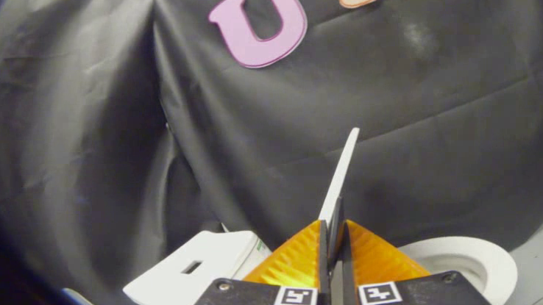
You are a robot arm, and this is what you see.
Along the camera's viewing axis, the spot at pixel (335, 152) is 57 cm out.
Along the camera's viewing axis, the spot at pixel (403, 140) is 51 cm out.
In camera coordinates, the spot at pixel (479, 187) has a depth of 46 cm.
Between the spot at pixel (283, 84) and the spot at pixel (410, 138), the object deeper in the scene is the spot at pixel (283, 84).
From the lens, the spot at pixel (521, 107) is about 36 cm away.
